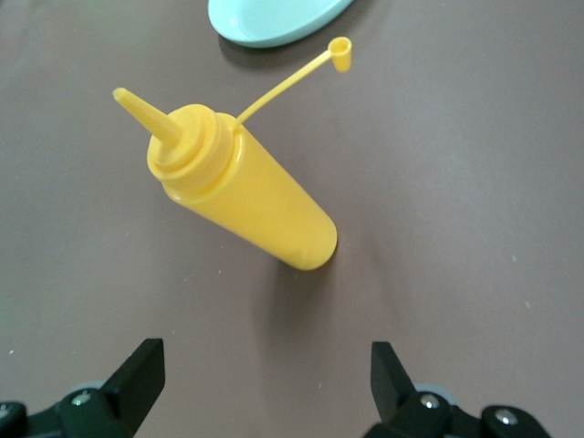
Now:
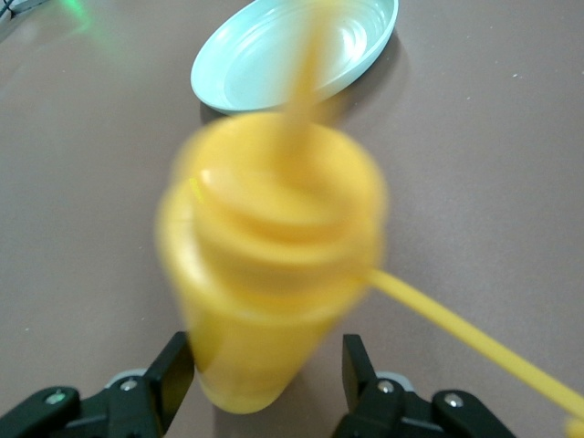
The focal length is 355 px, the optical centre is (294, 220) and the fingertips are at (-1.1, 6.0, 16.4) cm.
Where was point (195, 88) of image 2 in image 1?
[213, 23]
